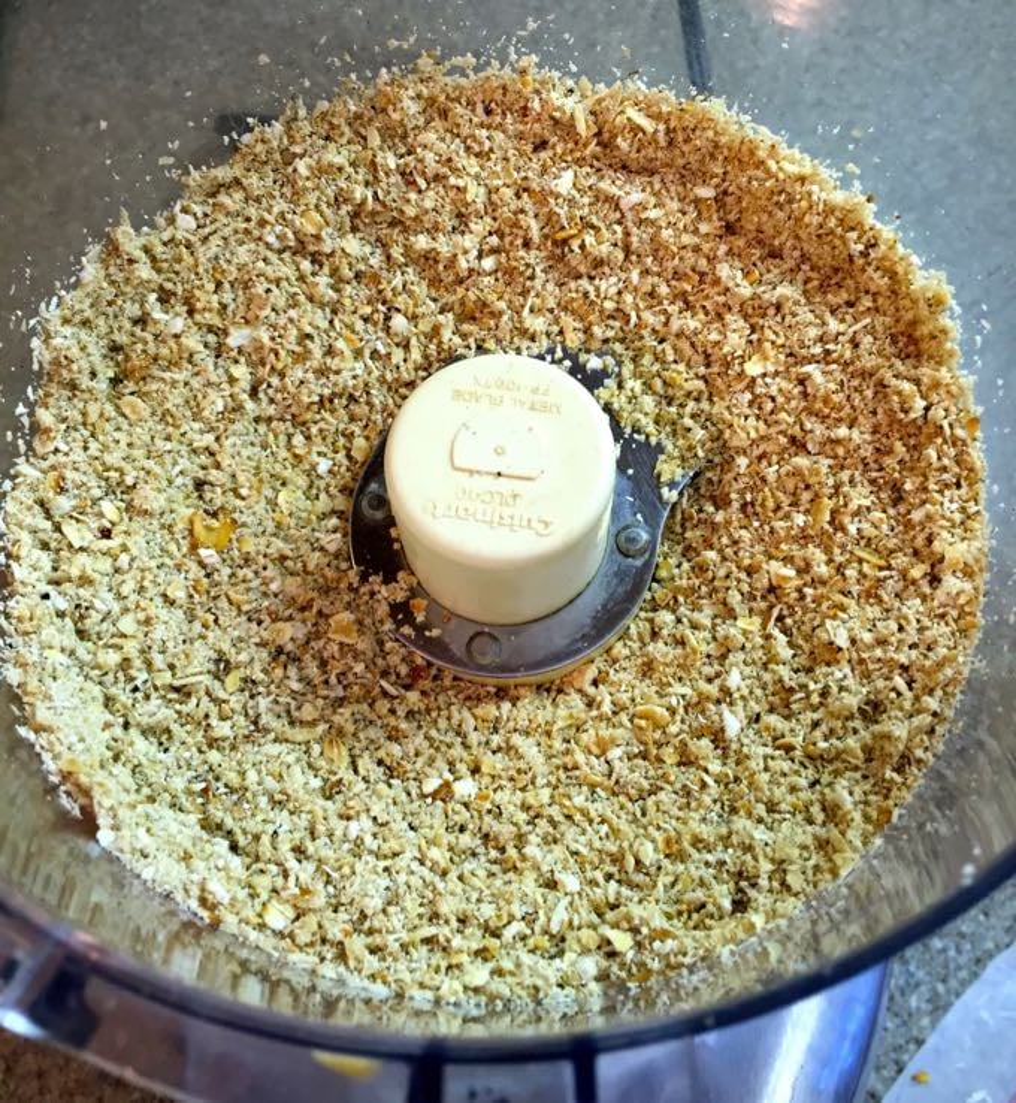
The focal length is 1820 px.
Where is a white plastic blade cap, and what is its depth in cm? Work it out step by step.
Pixel: (501, 487)
Endpoints: (495, 356), (510, 622)
Span in pixels = √((510 − 495)² + (622 − 356)²) = 266 px
Physical span ≈ 5.3 cm
Depth = focal length × physical span / span in pixels = 1820 × 5.3 / 266 = 36.3 cm
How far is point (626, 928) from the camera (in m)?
0.343
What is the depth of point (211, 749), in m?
0.366
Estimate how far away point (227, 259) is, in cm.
41.1
